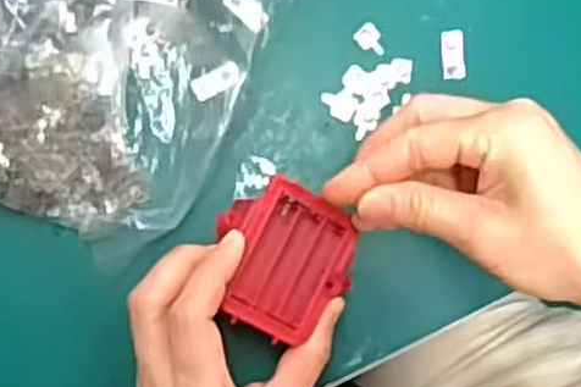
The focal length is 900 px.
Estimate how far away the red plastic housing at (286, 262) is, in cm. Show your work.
Edge pixels: (286, 177), (286, 349)
Physical size ≈ 7.8 cm
Size in pixels = 349 − 177 = 172 px
Distance = focal length × physical size / size in pixels = 900 × 7.8 / 172 = 40.8 cm
